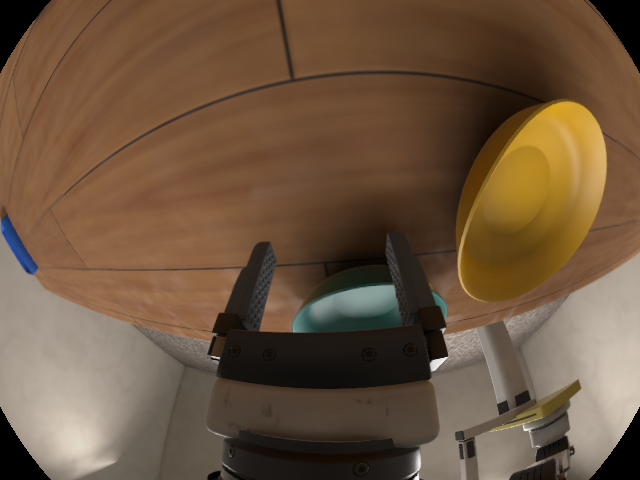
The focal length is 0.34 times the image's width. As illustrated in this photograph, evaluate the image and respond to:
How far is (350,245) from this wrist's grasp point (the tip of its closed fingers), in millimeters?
44

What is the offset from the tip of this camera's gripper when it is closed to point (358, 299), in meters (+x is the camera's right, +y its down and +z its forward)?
(0.032, 0.054, 0.074)

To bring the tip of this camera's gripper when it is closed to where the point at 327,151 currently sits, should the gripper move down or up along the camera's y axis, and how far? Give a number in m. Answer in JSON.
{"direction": "up", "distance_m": 0.058}

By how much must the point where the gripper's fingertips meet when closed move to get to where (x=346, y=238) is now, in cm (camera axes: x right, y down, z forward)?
(1.5, -0.5, 3.6)

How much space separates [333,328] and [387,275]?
0.116 m

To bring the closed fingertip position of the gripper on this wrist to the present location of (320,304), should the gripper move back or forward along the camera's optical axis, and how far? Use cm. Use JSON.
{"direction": "forward", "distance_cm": 7.3}

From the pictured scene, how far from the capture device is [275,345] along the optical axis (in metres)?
0.065

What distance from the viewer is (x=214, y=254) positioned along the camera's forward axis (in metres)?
0.185

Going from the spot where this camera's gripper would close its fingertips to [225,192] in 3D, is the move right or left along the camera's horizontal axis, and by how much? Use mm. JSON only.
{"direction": "left", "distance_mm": 74}

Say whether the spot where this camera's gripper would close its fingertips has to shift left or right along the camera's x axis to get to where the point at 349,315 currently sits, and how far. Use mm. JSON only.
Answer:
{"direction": "right", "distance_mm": 26}

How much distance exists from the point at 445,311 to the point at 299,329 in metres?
0.131

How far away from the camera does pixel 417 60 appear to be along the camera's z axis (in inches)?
3.31

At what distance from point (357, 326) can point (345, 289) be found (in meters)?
0.116

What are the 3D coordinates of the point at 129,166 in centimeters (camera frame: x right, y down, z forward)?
(-16.2, -6.3, 12.7)

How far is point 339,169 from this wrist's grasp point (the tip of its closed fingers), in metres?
0.049

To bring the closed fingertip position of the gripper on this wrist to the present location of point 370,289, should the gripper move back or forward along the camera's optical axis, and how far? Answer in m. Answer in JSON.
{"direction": "forward", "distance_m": 0.063}

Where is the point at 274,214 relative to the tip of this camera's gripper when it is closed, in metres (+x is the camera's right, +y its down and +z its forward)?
(-0.039, -0.023, 0.025)

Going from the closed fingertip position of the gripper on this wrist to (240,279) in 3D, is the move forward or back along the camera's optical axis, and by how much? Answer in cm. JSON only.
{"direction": "back", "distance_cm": 2.5}

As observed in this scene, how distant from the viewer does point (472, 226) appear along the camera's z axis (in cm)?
13.8

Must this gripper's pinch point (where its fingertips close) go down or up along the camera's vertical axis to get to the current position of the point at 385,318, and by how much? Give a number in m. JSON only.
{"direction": "down", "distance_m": 0.082}
